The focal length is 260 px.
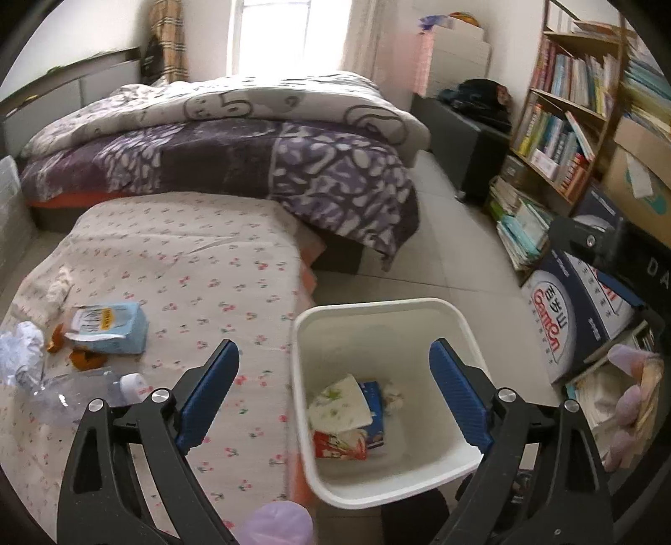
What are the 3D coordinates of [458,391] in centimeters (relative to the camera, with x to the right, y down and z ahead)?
(4.6, 4.4, 8.2)

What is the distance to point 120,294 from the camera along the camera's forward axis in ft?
0.863

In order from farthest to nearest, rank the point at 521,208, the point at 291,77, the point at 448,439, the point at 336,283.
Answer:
1. the point at 291,77
2. the point at 521,208
3. the point at 336,283
4. the point at 448,439

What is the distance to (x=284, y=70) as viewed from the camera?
6.067ft

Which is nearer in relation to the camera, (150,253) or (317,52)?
(150,253)

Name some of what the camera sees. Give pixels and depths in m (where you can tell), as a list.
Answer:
- clear plastic bottle [80, 392]
- blue carton [375, 413]
- paper wrapper [340, 405]: 0.324 m
- white bin [380, 312]: 0.315 m

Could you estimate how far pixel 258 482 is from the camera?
0.160 m

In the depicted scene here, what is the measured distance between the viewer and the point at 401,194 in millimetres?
496

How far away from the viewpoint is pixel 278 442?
187mm

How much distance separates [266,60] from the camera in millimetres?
1763

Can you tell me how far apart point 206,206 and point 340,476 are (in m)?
0.522

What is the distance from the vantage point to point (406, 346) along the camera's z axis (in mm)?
368

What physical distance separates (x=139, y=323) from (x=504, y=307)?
0.880 m

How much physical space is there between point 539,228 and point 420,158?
991mm

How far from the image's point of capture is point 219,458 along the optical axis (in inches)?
6.65

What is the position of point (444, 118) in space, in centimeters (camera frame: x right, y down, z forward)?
(62.3, -89.0, 118.9)

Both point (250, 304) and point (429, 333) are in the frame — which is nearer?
point (250, 304)

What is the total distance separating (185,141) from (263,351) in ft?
1.556
